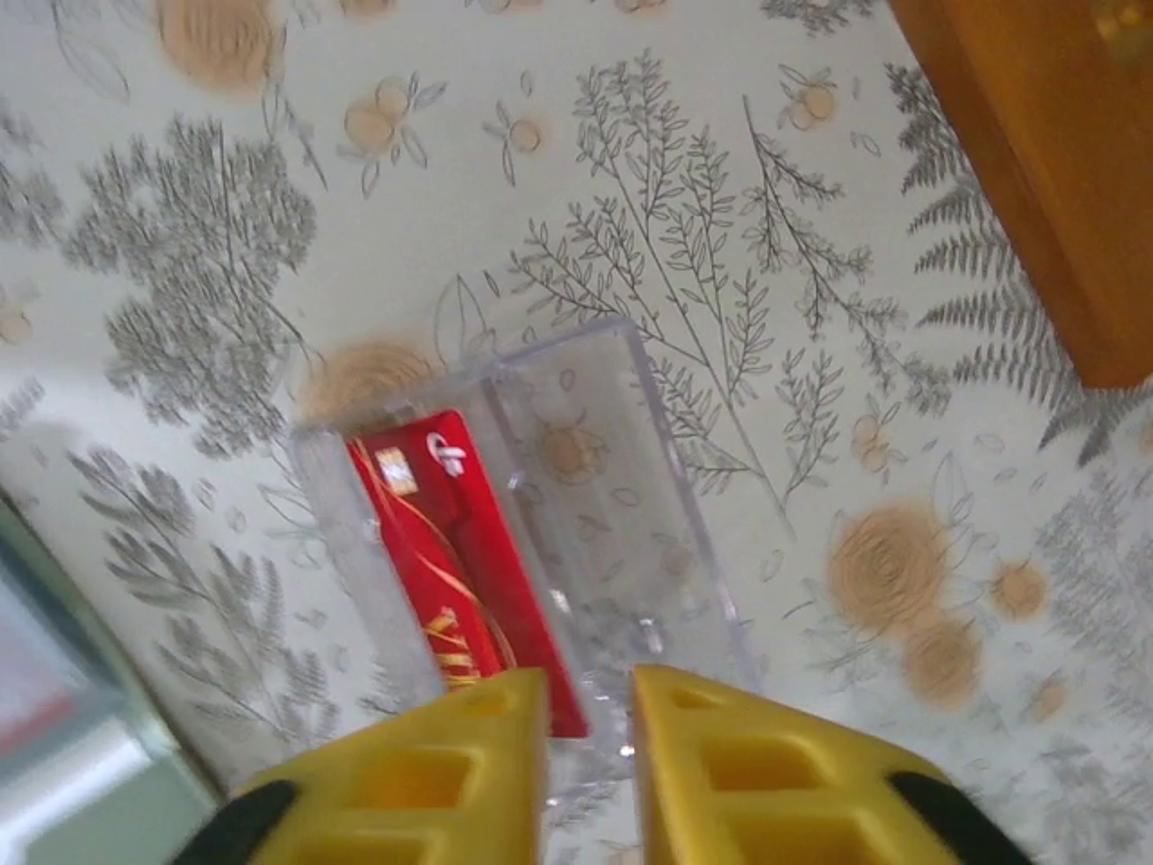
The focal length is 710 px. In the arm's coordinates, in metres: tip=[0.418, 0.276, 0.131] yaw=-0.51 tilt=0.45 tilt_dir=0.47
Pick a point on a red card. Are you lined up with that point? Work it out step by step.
Red card: at (445, 536)
Spot straight below the gripper: (505, 569)
Offset right in the image ≈ -0.013 m
Offset up in the image ≈ 0.007 m
Image right, in the arm's axes = (cos(yaw), sin(yaw)) = (cos(-0.51), sin(-0.51)) = (0.873, -0.488)
Image up, in the arm's axes = (-sin(yaw), cos(yaw)) = (0.488, 0.873)
Move = offset right × image right + offset up × image up = -0.013 × (0.873, -0.488) + 0.007 × (0.488, 0.873) = (-0.008, 0.012) m
New position = tip + move = (0.418, 0.276) + (-0.008, 0.012) = (0.410, 0.288) m
Distance to move = √((-0.008)² + 0.012²) = 0.014 m
Lined up (within 0.02 m)? 0.014 < 0.02, so yes
